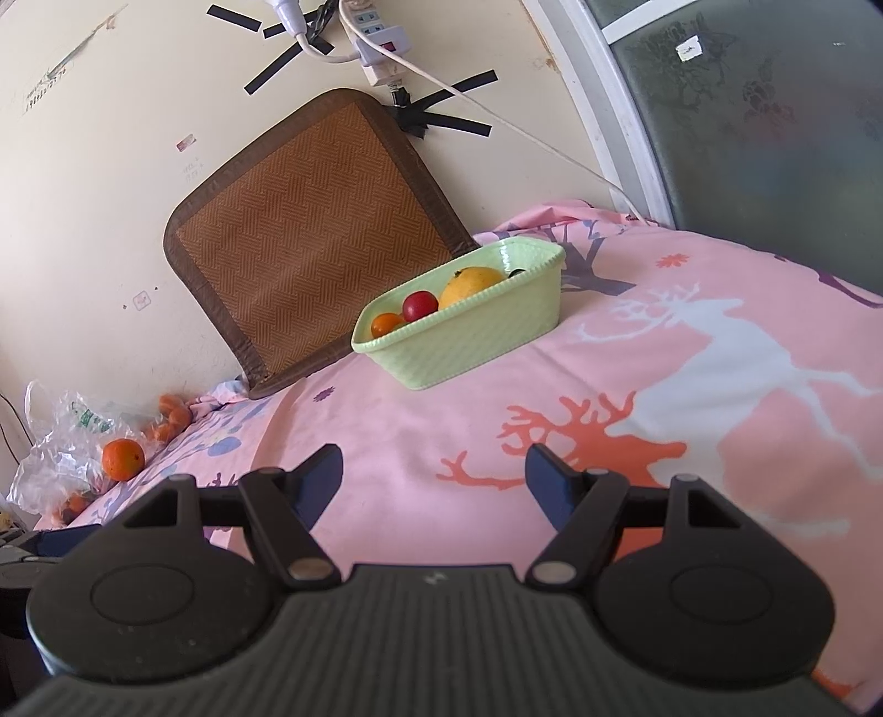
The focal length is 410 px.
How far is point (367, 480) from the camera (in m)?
0.23
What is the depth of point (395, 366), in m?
0.29
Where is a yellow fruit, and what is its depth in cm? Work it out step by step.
Pixel: (470, 279)
Opposite edges: (440, 294), (495, 269)
Size in the image = √((495 - 440)² + (294 - 269)²) = 60 px
Physical size ≈ 4.6 cm
Depth = focal length · physical size / size in the image = 410 · 4.6 / 60 = 31.4 cm
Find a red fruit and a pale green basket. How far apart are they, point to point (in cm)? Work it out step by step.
Red fruit: pixel (418, 304), depth ≈ 32.2 cm
Pale green basket: pixel (476, 330), depth ≈ 28.2 cm
Difference across the image ≈ 4.6 cm
Depth difference = 32.2 - 28.2 = 4.0 cm
Straight-line distance = √(difference across the image² + depth difference²) = √(4.6² + 4.0²) = 6.1 cm
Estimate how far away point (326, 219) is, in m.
0.53
